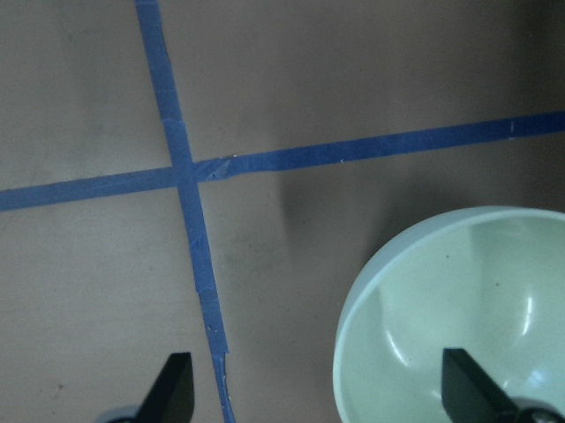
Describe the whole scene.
A pale greenish-white bowl sits on a dull grey-brown surface, partly cut off by the right edge of the photo. Strips of blue tape cross on the surface to the left of and above the bowl. Dark gripper fingertips show at the bottom, one of them in front of the bowl.
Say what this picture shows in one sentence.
The picture shows a gripper's view of a pale bowl on a grey-brown surface marked with crossing lines of blue tape.
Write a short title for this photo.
Pale bowl beside crossed blue tape
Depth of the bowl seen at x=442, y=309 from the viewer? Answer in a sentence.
It's roughly 21.5 cm from the lens.
